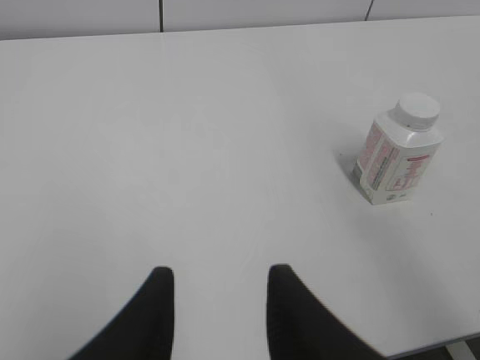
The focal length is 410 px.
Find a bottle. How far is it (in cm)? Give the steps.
Position in the image: (396, 160)
Endpoints: (368, 199), (428, 96)
Span in the image = sqrt((428 - 368)^2 + (199 - 96)^2) = 119 px
Real span ≈ 10.5 cm
Depth = focal length * real span / span in the image = 410 * 10.5 / 119 = 36.2 cm
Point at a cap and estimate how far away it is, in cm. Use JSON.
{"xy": [417, 110], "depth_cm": 34.4}
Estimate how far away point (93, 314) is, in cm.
30.6
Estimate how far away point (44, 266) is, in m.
0.333
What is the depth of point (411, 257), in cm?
35.8
